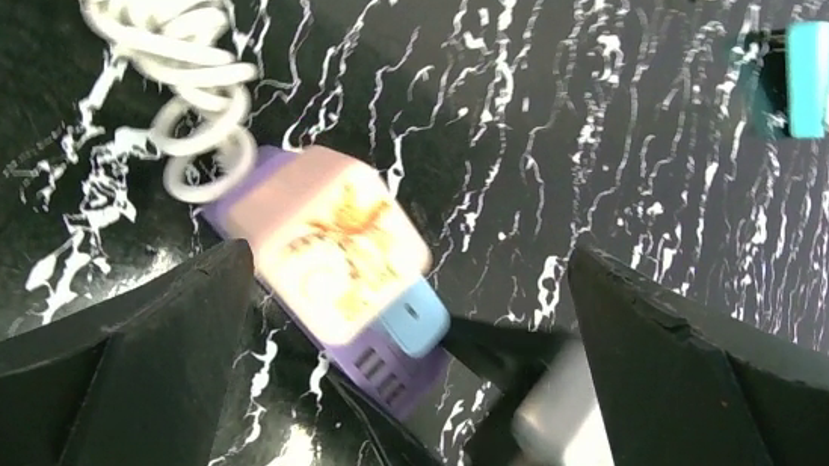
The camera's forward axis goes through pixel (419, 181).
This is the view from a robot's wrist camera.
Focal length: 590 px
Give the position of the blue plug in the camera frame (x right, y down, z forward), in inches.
0.0, 2.6, 10.6
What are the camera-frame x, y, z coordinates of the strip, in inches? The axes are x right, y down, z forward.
-0.9, 3.8, 12.1
